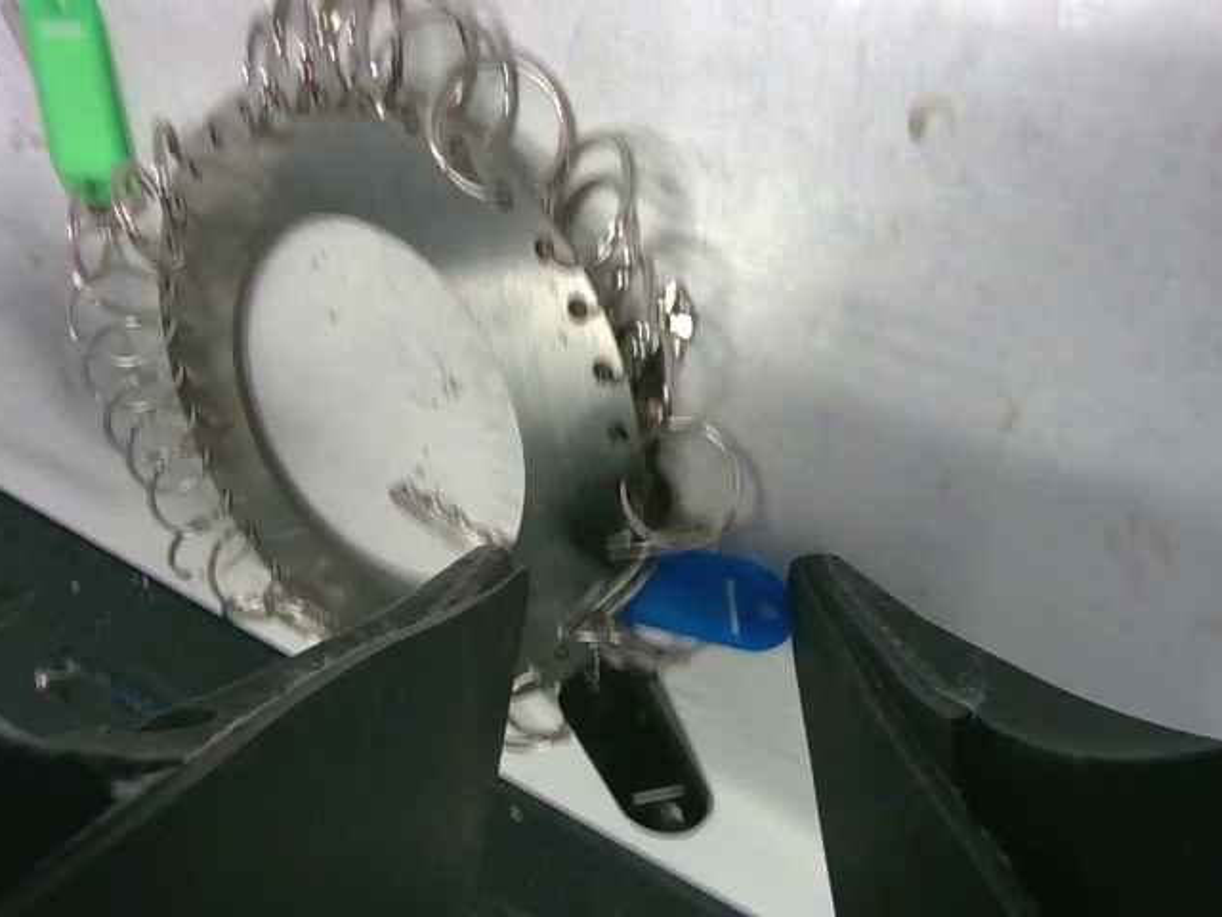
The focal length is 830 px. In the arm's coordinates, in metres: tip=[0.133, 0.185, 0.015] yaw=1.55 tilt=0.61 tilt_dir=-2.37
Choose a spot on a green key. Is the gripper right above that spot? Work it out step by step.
Green key: at (71, 58)
Where the gripper would land: (673, 536)
Error right in the picture: about -0.147 m
Error up in the picture: about 0.081 m
Picture right, in the arm's axes = (cos(yaw), sin(yaw)) = (cos(1.55), sin(1.55)) = (0.021, 1.000)
Picture up, in the arm's axes = (-sin(yaw), cos(yaw)) = (-1.000, 0.021)
Move = error right * picture right + error up * picture up = -0.147 * (0.021, 1.000) + 0.081 * (-1.000, 0.021) = (-0.084, -0.145) m
Target = tip + move = (0.133, 0.185) + (-0.084, -0.145) = (0.049, 0.040) m
Length of the move = sqrt((-0.084)^2 + (-0.145)^2) = 0.168 m
Lined up (within 0.02 m)? 0.168 >= 0.02, so no
